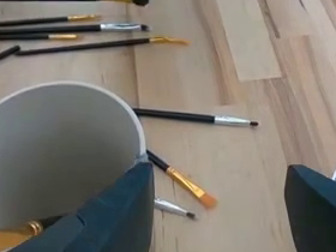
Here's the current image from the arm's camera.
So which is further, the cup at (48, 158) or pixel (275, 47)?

pixel (275, 47)

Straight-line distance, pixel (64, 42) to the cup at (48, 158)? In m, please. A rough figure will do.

about 0.19 m

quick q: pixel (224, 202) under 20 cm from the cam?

no

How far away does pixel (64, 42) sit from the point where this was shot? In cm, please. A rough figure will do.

about 39 cm

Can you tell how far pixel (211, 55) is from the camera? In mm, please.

about 375 mm

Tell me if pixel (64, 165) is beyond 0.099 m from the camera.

yes

